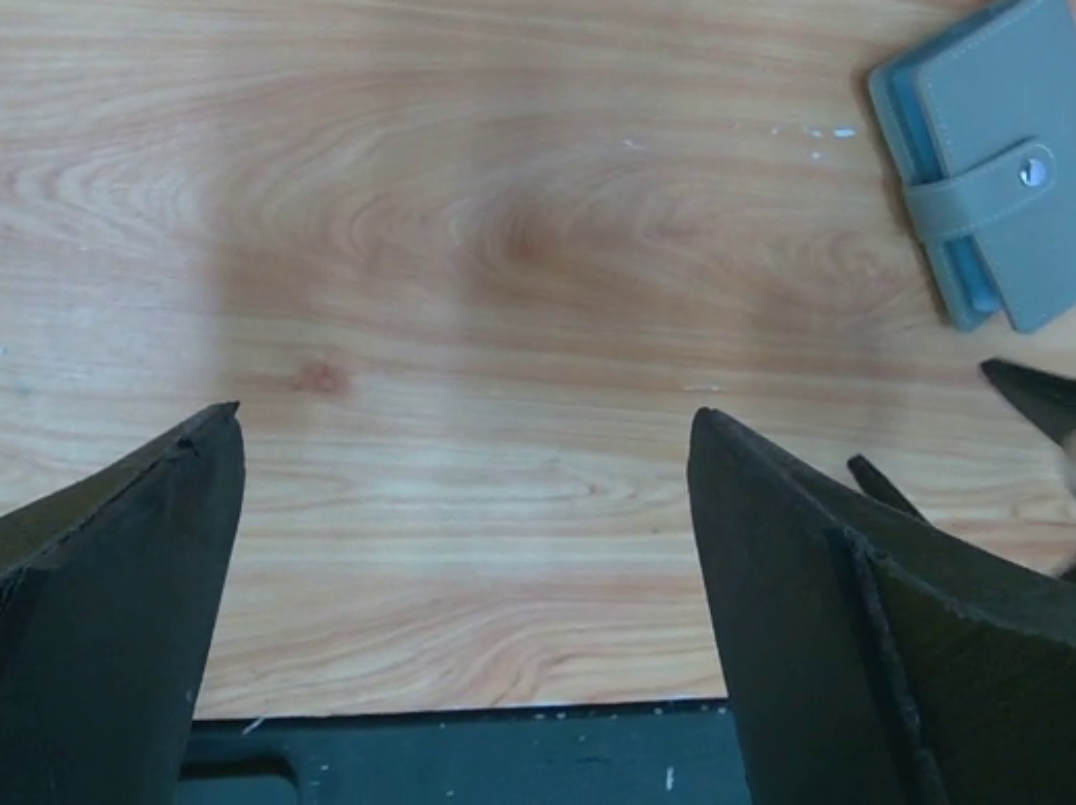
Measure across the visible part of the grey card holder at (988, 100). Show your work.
Actual size: about 10.9 cm
Edge pixels: (960, 22), (1056, 316)
Apparent size = sqrt((1056 - 960)^2 + (316 - 22)^2) = 309 px
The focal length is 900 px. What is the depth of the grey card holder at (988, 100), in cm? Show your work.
Distance from the camera = focal length * actual size / apparent size = 900 * 10.9 / 309 = 31.7 cm
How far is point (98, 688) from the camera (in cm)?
9.0
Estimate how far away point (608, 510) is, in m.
0.312
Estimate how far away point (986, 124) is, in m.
0.299
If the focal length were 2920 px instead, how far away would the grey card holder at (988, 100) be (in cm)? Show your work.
Distance from the camera = focal length * actual size / apparent size = 2920 * 10.9 / 309 = 103.0 cm
